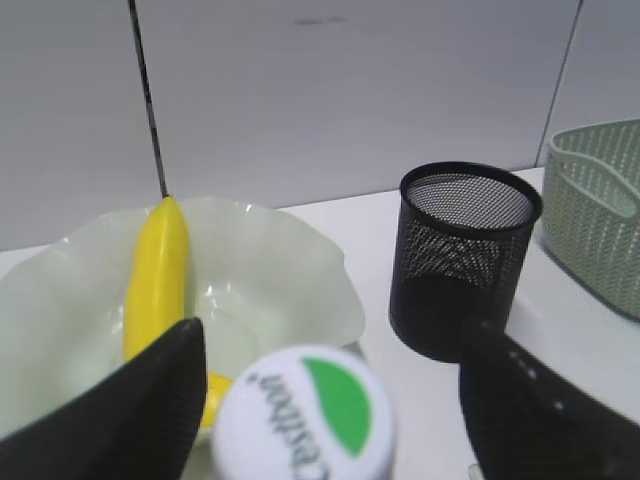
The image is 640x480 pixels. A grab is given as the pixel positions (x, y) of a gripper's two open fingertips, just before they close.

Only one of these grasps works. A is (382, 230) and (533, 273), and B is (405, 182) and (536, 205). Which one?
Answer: A

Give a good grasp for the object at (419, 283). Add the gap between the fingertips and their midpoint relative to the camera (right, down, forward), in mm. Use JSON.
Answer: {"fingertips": [[389, 219], [538, 246]], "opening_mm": 90, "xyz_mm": [88, 7, 307]}

